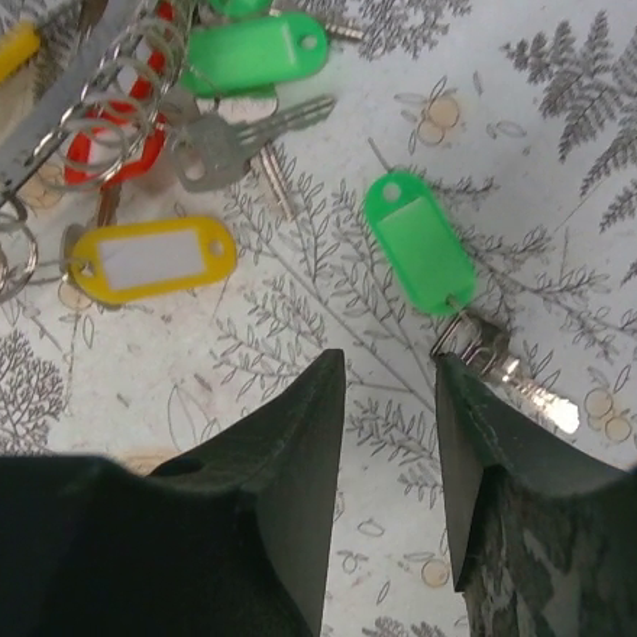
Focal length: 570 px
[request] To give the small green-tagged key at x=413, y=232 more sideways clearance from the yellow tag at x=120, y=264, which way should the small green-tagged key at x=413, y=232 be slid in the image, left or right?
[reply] right
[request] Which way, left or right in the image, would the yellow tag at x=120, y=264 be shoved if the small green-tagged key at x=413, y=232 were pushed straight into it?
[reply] left
